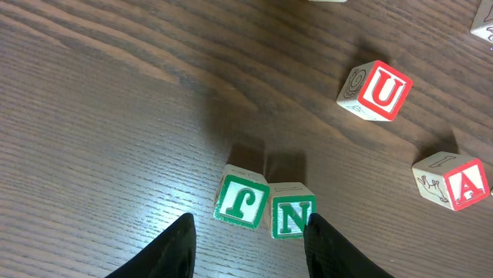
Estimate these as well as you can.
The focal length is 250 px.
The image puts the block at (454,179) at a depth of 17 cm.
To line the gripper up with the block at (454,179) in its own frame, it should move 14 cm right and 3 cm down.
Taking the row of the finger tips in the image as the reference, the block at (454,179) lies above it.
